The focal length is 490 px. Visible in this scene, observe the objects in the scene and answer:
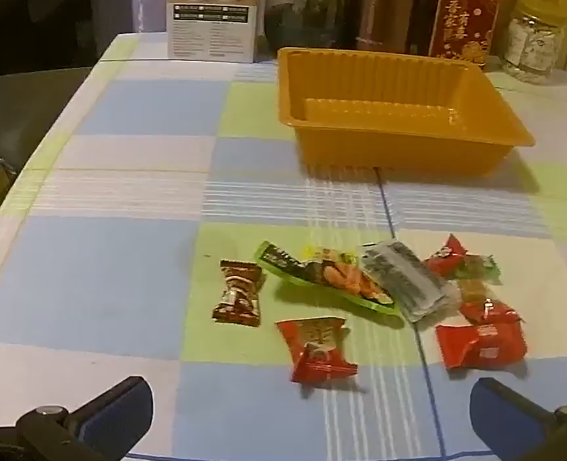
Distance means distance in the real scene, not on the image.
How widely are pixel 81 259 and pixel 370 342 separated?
0.247m

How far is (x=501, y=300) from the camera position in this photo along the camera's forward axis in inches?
15.16

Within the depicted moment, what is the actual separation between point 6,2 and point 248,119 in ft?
2.092

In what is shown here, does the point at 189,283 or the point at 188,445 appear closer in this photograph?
the point at 188,445

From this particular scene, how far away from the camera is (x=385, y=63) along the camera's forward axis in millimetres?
606

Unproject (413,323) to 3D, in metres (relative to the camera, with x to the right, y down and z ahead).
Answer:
(0.101, 0.071, 0.366)

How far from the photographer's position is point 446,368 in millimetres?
333

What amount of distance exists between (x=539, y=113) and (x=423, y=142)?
0.325 m

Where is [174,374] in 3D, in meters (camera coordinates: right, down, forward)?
(-0.075, 0.097, 0.321)

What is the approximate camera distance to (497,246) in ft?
1.429

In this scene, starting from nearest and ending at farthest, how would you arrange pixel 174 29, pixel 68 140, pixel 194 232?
1. pixel 194 232
2. pixel 68 140
3. pixel 174 29

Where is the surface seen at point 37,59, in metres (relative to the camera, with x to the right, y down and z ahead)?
(-0.505, -0.356, 0.872)

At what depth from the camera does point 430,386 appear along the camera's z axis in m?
0.323

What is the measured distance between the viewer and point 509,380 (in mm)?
325

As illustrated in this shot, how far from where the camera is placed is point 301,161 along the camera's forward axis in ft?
1.701

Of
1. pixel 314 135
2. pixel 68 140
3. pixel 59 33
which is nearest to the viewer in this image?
pixel 314 135

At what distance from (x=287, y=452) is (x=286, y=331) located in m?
0.089

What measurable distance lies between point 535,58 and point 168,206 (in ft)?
2.136

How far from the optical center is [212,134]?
0.549m

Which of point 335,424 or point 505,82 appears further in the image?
point 505,82

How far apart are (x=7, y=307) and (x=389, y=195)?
37.1cm

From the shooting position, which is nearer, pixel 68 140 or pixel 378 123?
pixel 68 140

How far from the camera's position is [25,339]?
329 millimetres
